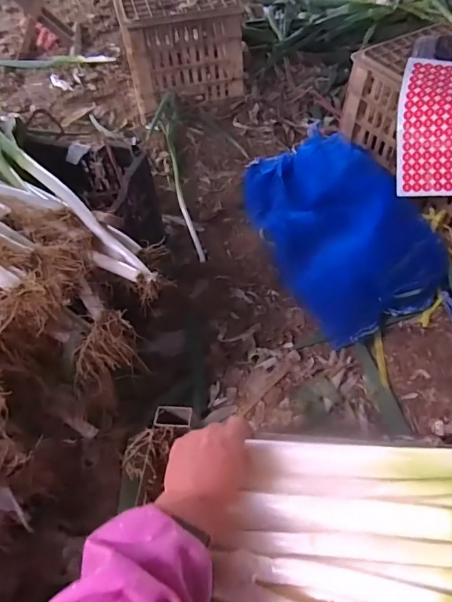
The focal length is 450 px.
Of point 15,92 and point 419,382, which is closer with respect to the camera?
point 419,382

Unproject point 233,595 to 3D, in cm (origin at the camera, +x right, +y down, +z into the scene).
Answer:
(0.8, 26.2, 41.9)

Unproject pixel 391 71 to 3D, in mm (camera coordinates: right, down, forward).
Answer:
(364, -505, 938)

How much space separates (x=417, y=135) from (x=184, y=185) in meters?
0.59

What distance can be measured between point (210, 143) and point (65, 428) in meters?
0.90

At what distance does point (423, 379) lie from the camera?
2.817 ft

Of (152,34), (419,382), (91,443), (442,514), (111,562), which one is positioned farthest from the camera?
(152,34)

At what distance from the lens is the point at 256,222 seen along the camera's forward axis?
108.9cm

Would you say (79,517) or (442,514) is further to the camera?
(79,517)

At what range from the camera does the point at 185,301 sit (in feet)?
3.29

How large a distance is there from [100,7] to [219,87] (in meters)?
0.87

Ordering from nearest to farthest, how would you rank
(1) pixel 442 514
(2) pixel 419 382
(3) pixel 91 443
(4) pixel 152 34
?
(1) pixel 442 514
(3) pixel 91 443
(2) pixel 419 382
(4) pixel 152 34

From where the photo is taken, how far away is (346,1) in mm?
1670

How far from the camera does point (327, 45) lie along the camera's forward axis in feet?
4.78

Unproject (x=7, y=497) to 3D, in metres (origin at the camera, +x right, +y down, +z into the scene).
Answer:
(-0.256, 0.230, 0.561)

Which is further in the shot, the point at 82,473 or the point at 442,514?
the point at 82,473

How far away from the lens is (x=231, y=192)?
46.45 inches

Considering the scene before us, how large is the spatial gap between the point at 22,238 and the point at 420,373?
2.427ft

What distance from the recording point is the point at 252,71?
145.4cm

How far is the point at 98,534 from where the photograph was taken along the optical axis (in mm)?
372

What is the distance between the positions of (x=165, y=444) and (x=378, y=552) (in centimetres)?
23.7

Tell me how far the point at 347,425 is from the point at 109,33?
1674mm

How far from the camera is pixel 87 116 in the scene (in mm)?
1406
